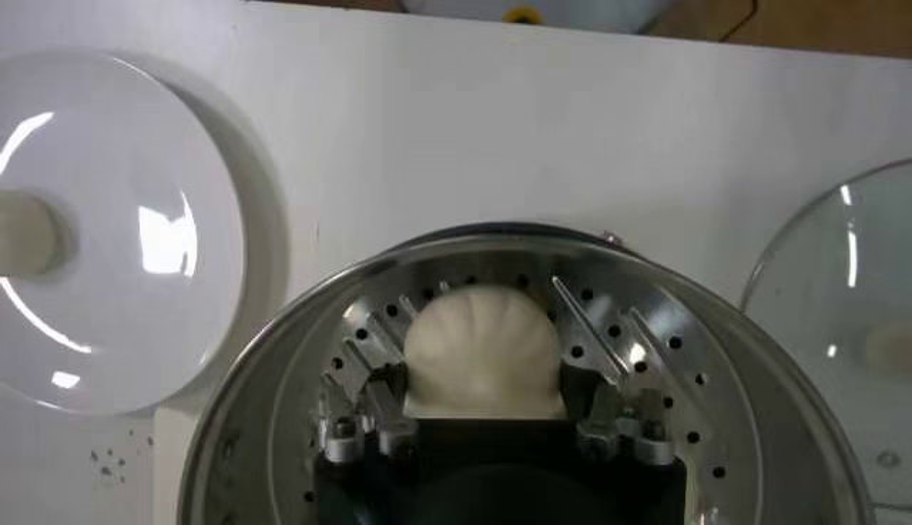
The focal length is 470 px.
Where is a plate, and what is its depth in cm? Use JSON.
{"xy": [128, 314], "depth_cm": 43.4}
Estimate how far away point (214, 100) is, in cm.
40.6
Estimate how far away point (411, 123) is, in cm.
39.5
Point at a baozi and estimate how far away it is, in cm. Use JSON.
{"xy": [482, 350], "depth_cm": 22.6}
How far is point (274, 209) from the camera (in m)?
0.41
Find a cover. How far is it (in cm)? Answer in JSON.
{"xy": [842, 343], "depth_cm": 38.8}
